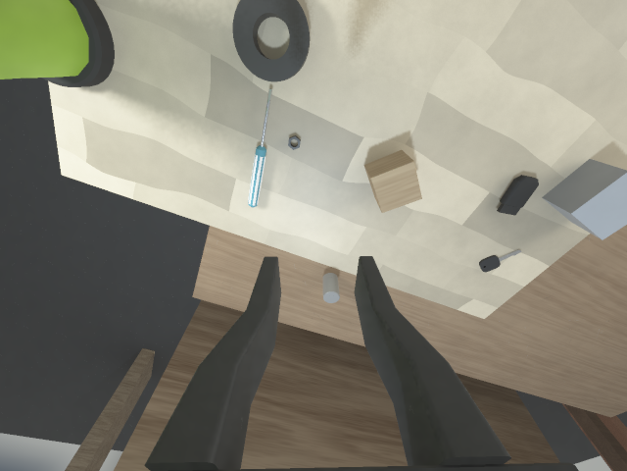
Estimate the true distance between the key near 495,261 and the block near 593,198. [millimetres]
Answer:
130 millimetres
Using depth, how far is the screwdriver near 259,162 from pixel 615,386, in millimetres?
Answer:
899 millimetres
Give me the range from the camera to the key near 495,261. [millimetres]
Answer:
366 millimetres
Has the block near 593,198 got more than 100 millimetres of space between it and the camera?
Answer:
yes
I want the one farther from the camera, pixel 148,320 or the cube near 394,181.
Answer:
pixel 148,320
Depth of the plug near 517,194 from the viewer, in millimetres?
Answer:
299 millimetres
What depth would a depth sensor at the camera report for the nut near 290,144, in millimetres?
Answer:
276 millimetres
